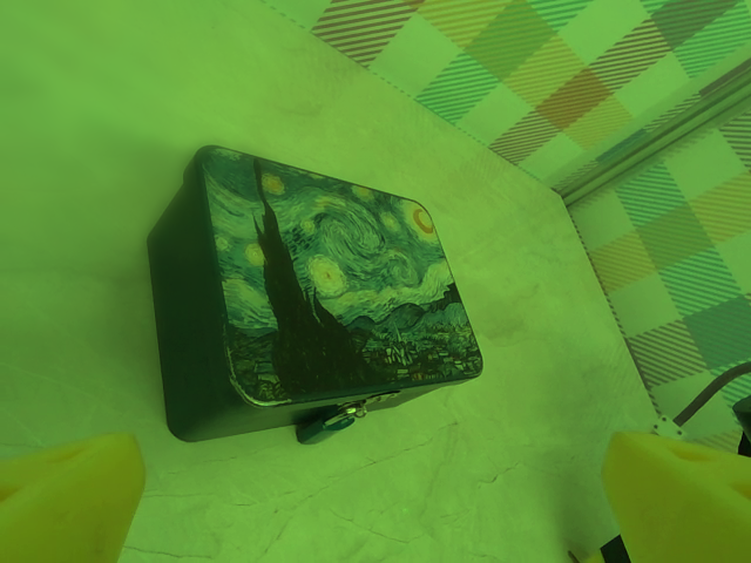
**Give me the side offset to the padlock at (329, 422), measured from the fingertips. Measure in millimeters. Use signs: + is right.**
-22

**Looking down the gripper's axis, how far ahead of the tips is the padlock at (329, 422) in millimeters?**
123

